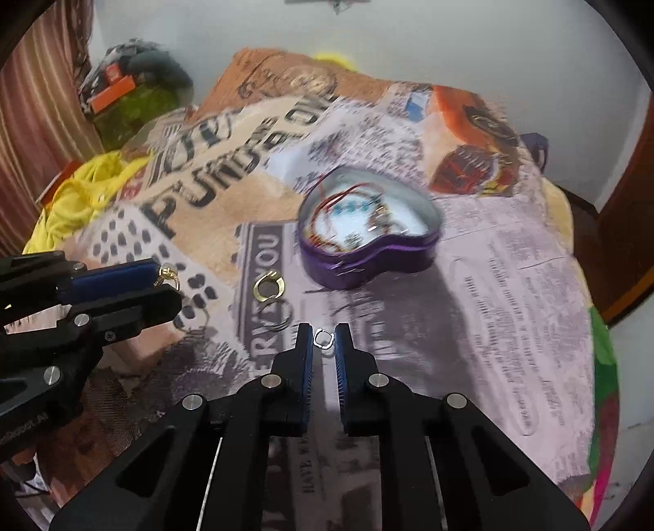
Does the purple-rimmed jewelry box at (407, 253) have a width above 60 mm? Write 1 for yes and 0 for no.
Answer:
1
How should the yellow cloth at (112, 176) be displaced, using the camera's left/right, up/down and forward/back directions, so that it sits where the purple-rimmed jewelry box at (407, 253) is? Give it in mm. Count right and down and forward as positive.
Answer:
566, 222, -282
